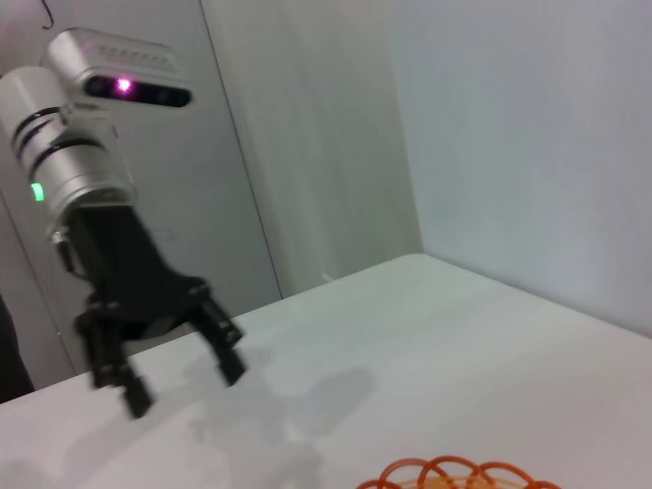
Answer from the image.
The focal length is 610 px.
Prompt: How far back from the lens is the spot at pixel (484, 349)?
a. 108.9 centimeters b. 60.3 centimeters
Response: b

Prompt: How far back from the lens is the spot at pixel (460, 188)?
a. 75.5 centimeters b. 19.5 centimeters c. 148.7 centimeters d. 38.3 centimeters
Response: a

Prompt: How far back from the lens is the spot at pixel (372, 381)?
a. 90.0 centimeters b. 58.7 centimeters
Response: b

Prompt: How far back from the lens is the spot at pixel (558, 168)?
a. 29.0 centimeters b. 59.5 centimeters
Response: b

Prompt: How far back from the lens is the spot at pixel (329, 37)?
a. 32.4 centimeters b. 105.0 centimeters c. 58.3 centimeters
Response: b

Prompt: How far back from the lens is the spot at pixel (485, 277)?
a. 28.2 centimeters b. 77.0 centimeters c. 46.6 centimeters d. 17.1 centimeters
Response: b

